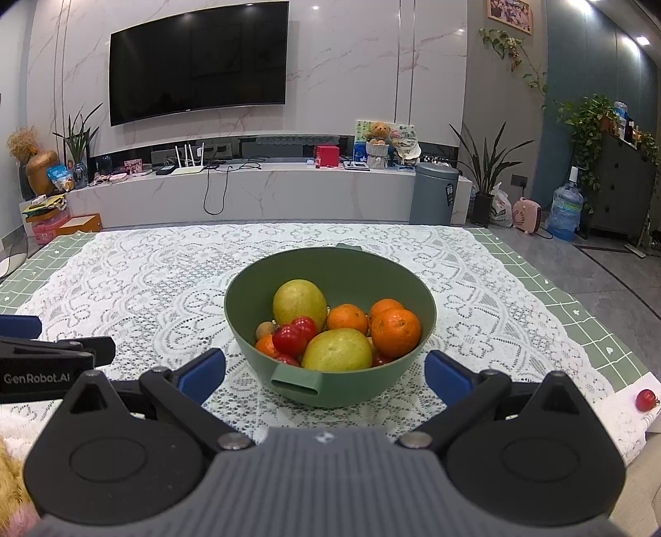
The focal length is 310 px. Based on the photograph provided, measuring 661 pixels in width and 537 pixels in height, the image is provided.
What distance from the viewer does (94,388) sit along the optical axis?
0.067 m

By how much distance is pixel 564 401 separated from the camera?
0.064m

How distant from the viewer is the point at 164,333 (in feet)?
1.105

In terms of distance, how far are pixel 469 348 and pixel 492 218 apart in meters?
1.956

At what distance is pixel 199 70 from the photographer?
144.5cm

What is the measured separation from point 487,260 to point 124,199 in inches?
79.27

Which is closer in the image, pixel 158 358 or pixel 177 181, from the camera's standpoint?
pixel 158 358

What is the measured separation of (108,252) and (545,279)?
880 millimetres

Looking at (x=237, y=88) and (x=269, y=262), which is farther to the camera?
(x=237, y=88)

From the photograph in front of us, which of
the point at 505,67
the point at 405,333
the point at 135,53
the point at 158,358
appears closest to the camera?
the point at 405,333

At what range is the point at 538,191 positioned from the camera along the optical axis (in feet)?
6.667

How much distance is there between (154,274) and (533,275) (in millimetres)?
679

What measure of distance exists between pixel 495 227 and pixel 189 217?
2031 mm

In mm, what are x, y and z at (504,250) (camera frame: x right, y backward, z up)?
(389, -596, 62)

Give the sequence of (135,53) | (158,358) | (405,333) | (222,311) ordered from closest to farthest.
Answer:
(405,333), (158,358), (222,311), (135,53)

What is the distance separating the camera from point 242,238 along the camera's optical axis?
580 mm

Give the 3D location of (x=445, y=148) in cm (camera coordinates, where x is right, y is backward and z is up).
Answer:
(82.2, -189.7, 89.4)

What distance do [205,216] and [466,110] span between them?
73.08 inches

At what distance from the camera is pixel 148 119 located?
63.58 inches

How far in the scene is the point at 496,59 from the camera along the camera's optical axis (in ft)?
5.030

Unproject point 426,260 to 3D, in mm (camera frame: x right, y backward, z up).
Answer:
(177, -531, 32)

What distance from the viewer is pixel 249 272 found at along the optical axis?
0.318 metres
